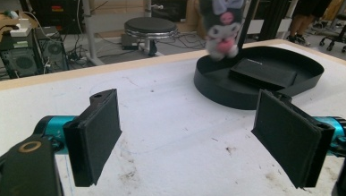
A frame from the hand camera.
1. which is deeper the point at (x=158, y=148) or the tray at (x=213, y=88)
The tray at (x=213, y=88).
2. How far is the point at (x=324, y=182) from where the picture was taken?
207 mm.
3. Distance of the point at (x=265, y=30) from the lens?
1867 mm.
4. Depth-wise, the wallet at (x=262, y=72) or the point at (x=314, y=108): which comes first?
The point at (x=314, y=108).
